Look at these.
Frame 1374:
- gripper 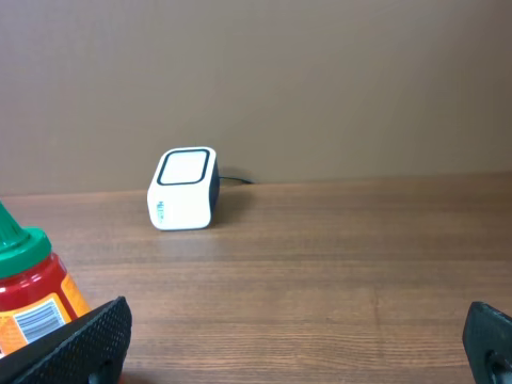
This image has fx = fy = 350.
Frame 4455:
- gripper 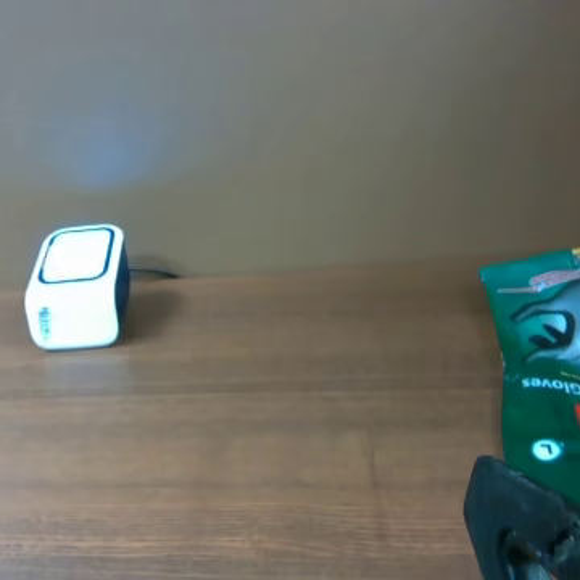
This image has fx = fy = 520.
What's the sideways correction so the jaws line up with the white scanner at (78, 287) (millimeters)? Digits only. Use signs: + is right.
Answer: -133
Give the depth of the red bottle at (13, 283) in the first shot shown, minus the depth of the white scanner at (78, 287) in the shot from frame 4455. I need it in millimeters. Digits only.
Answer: -298
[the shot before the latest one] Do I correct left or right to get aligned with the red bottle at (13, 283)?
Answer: left
